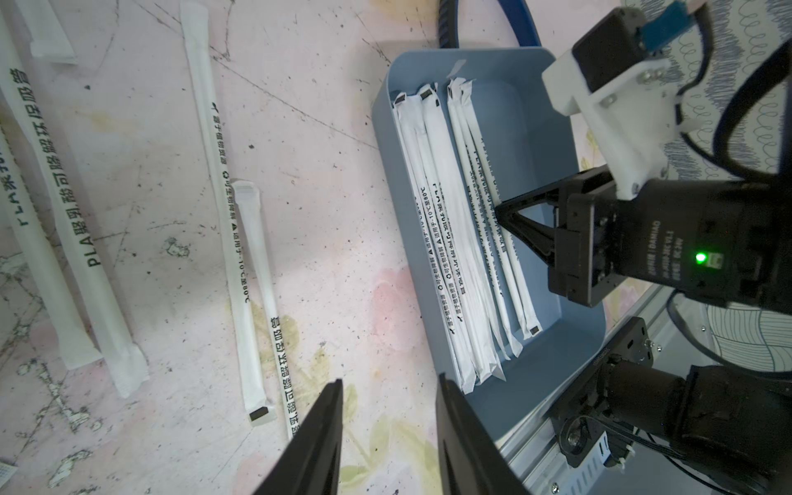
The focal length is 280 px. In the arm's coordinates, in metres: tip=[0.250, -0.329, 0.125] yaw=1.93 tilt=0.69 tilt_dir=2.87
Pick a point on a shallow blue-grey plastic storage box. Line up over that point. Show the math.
Shallow blue-grey plastic storage box: at (526, 133)
Where the gripper would land: (322, 330)
Offset right in the image: about 0.201 m
Offset up in the image: about 0.169 m
Image right, in the arm's axes = (cos(yaw), sin(yaw)) = (cos(1.93), sin(1.93)) = (-0.352, 0.936)
Image up, in the arm's axes = (-sin(yaw), cos(yaw)) = (-0.936, -0.352)
Move = offset right * image right + offset up * image up = 0.201 * (-0.352, 0.936) + 0.169 * (-0.936, -0.352) = (-0.229, 0.129) m
Target = tip + move = (0.250, -0.329) + (-0.229, 0.129) = (0.021, -0.200) m
Distance to move = sqrt((-0.229)^2 + 0.129^2) = 0.263 m
Lined up already (within 0.02 m)? 0.263 >= 0.02, so no
